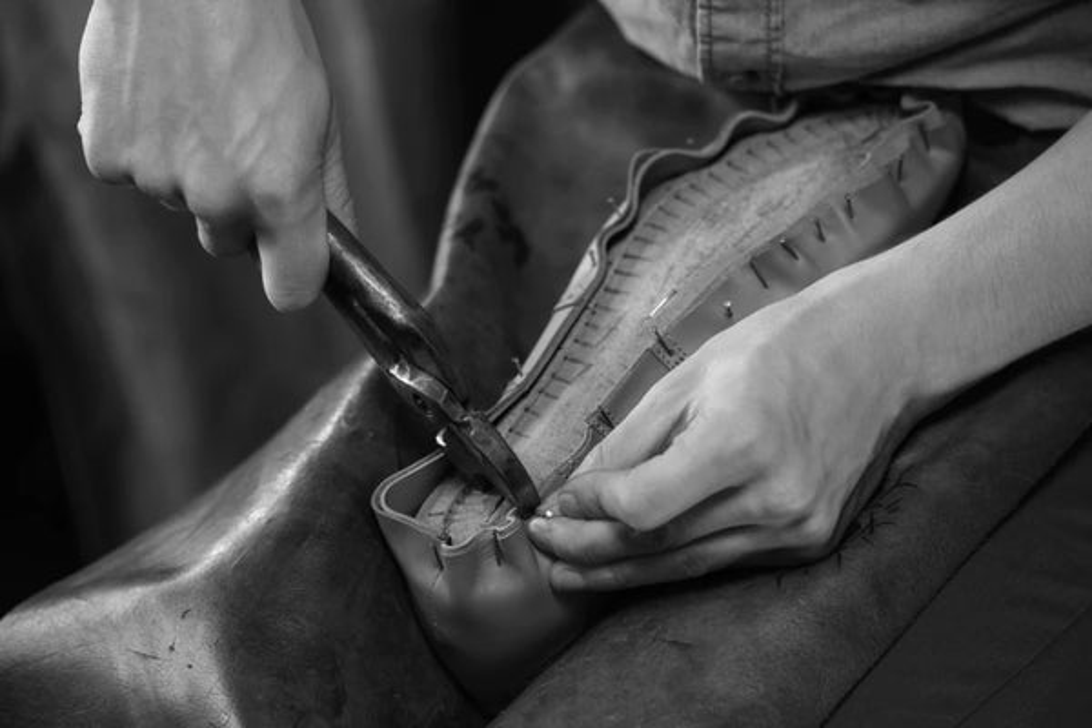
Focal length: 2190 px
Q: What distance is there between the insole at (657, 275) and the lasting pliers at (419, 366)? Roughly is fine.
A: approx. 12 cm
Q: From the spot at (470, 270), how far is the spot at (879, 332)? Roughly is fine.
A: approx. 21 cm
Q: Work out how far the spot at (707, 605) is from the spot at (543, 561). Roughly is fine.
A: approx. 6 cm
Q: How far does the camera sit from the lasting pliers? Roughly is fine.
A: approx. 81 cm
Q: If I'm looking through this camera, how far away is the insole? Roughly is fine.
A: approx. 88 cm
